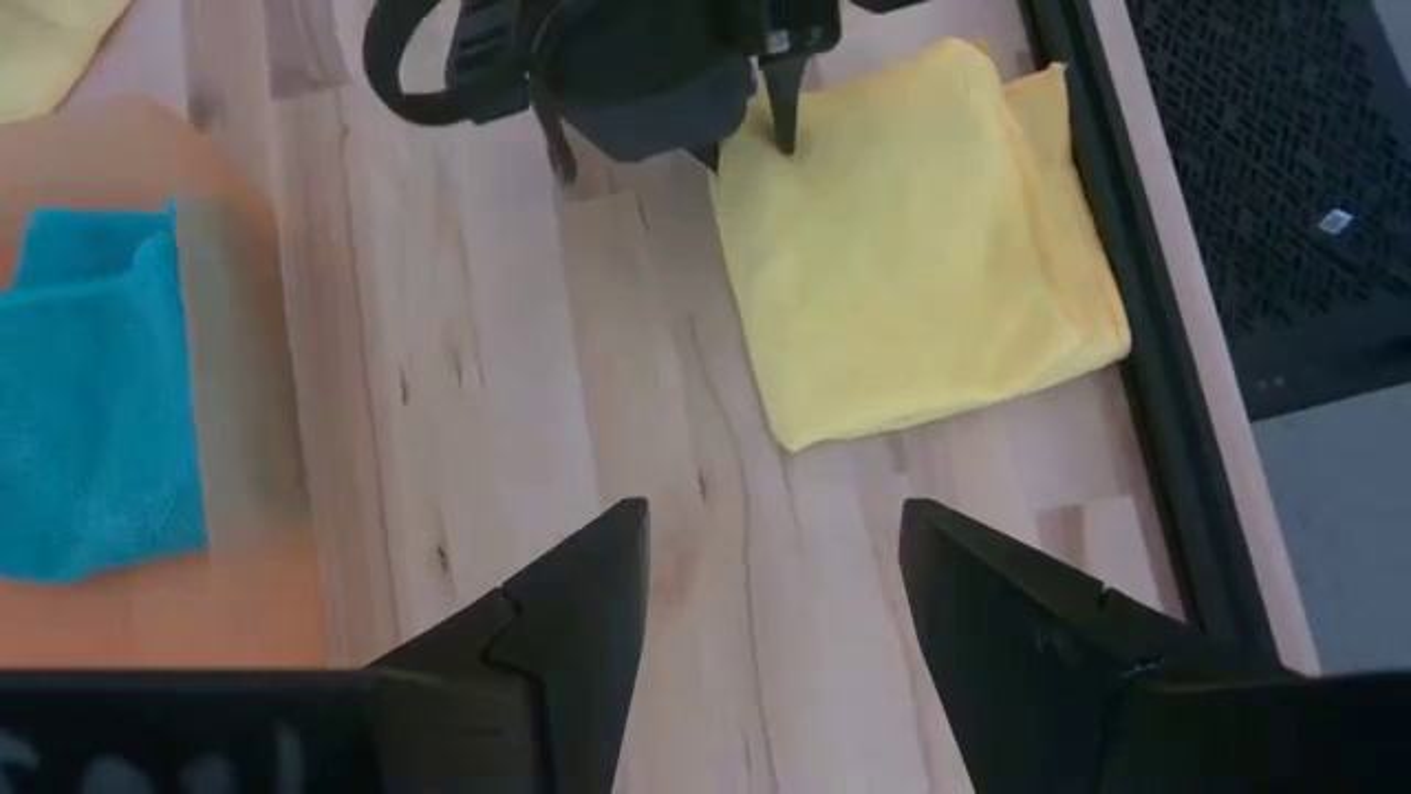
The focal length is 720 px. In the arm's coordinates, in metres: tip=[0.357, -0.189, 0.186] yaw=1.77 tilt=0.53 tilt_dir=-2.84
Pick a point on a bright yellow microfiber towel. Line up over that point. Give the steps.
Bright yellow microfiber towel: pixel (922, 285)
Spot straight below the gripper: (763, 521)
Gap right in the picture ≈ 0.066 m
Gap up in the picture ≈ 0.097 m
Picture right, in the arm's axes = (cos(yaw), sin(yaw)) = (cos(1.77), sin(1.77)) = (-0.198, 0.980)
Picture up, in the arm's axes = (-sin(yaw), cos(yaw)) = (-0.980, -0.198)
Move = gap right × picture right + gap up × picture up = 0.066 × (-0.198, 0.980) + 0.097 × (-0.980, -0.198) = (-0.108, 0.045) m
New position = tip + move = (0.357, -0.189) + (-0.108, 0.045) = (0.249, -0.144) m
Length of the move = √((-0.108)² + 0.045²) = 0.117 m
Already lined up (within 0.02 m)? 0.117 ≥ 0.02, so no
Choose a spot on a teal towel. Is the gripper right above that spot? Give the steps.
Teal towel: pixel (100, 477)
Spot straight below the gripper: (763, 521)
Gap right in the picture ≈ -0.288 m
Gap up in the picture ≈ 0.018 m
Picture right, in the arm's axes = (cos(yaw), sin(yaw)) = (cos(1.77), sin(1.77)) = (-0.198, 0.980)
Picture up, in the arm's axes = (-sin(yaw), cos(yaw)) = (-0.980, -0.198)
Move = gap right × picture right + gap up × picture up = -0.288 × (-0.198, 0.980) + 0.018 × (-0.980, -0.198) = (0.039, -0.286) m
New position = tip + move = (0.357, -0.189) + (0.039, -0.286) = (0.396, -0.475) m
Length of the move = √(0.039² + (-0.286)²) = 0.289 m
Lined up (within 0.02 m)? 0.289 ≥ 0.02, so no
